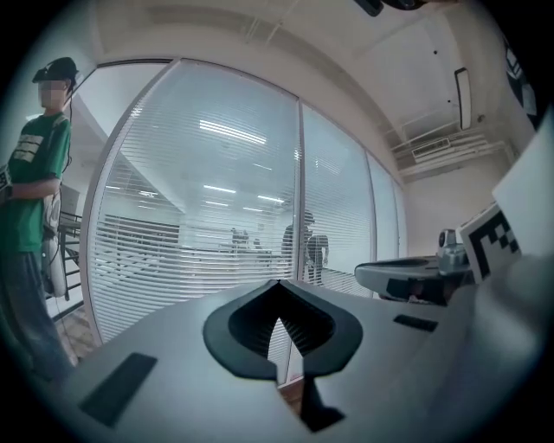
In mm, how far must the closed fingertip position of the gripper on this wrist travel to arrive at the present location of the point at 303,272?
654

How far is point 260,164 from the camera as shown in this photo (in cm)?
64.6

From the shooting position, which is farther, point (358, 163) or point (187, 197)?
point (358, 163)

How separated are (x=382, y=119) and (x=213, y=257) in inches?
140.38

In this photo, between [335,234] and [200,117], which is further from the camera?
[335,234]

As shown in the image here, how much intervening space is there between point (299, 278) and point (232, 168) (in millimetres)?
665

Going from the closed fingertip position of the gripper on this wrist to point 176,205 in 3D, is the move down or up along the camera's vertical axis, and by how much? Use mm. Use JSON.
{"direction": "up", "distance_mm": 110}

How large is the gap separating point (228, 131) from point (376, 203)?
156.2cm

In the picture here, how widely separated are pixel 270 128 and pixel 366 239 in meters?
1.21

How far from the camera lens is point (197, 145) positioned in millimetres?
495

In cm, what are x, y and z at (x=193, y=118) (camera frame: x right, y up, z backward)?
(-41.6, 49.9, -48.2)

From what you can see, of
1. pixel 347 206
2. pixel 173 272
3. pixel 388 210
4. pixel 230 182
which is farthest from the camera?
pixel 388 210

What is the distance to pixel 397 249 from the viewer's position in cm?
160.1

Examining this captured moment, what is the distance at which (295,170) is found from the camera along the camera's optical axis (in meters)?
0.75

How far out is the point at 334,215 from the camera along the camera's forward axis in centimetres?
87.6

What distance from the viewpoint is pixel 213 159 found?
0.53m

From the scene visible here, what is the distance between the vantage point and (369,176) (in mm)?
1251

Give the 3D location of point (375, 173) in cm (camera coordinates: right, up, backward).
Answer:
(121.3, 57.9, -135.9)

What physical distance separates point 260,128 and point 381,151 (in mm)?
2143

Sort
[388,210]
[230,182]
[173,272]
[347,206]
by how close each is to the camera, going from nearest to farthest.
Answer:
[173,272] < [230,182] < [347,206] < [388,210]

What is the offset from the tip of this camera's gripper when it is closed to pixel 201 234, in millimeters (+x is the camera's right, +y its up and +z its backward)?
(-319, -5, -376)

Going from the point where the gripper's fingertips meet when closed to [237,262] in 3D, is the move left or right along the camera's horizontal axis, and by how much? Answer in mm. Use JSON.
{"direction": "left", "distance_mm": 185}

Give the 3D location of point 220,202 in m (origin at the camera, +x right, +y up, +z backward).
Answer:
(-0.249, 0.077, -0.534)

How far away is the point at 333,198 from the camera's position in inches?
35.04

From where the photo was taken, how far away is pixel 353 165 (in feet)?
3.61

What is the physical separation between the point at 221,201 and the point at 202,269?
29.9cm

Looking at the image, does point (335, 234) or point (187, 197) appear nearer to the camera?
point (187, 197)
